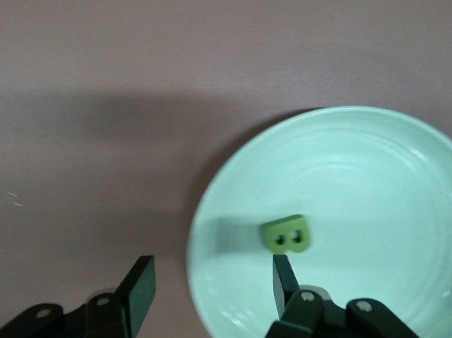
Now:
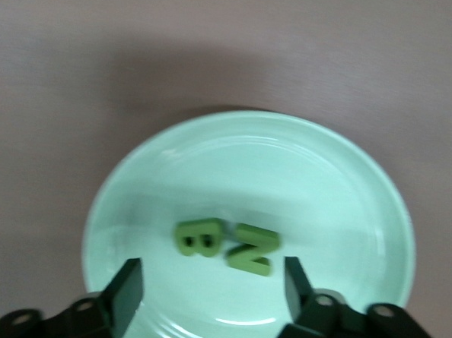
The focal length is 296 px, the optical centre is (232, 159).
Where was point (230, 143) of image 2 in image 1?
[309, 141]
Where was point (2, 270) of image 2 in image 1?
hidden
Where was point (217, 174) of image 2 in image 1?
[298, 172]
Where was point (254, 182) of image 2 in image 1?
[332, 175]
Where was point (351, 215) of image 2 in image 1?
[425, 193]
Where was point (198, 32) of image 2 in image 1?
[269, 48]
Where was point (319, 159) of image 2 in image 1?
[389, 145]
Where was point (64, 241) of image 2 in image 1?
[156, 259]
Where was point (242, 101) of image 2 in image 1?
[313, 103]
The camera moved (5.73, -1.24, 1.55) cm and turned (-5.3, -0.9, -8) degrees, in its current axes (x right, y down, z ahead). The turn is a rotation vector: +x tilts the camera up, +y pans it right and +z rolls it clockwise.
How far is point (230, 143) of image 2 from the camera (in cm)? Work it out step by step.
Same point in image 1: (309, 141)
Lens distortion: small
Corrected for the turn = (309, 141) rotated by (5.3, 0.9, 8) degrees = (318, 125)
Disparity in x = 318 - 230 = 88 px
Pixels from centre = 318 - 232 = 86 px
Depth = (focal length * move right - pixels from centre * move ahead) / disparity = (296 * 5.73 - 86 * 1.55) / 88 = (1696.08 - 133.3) / 88 = 1562.78 / 88 = 17.8 cm
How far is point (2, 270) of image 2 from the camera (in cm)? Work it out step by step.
Same point in image 1: hidden, so can't triangulate
Estimated depth ≈ 20.8 cm
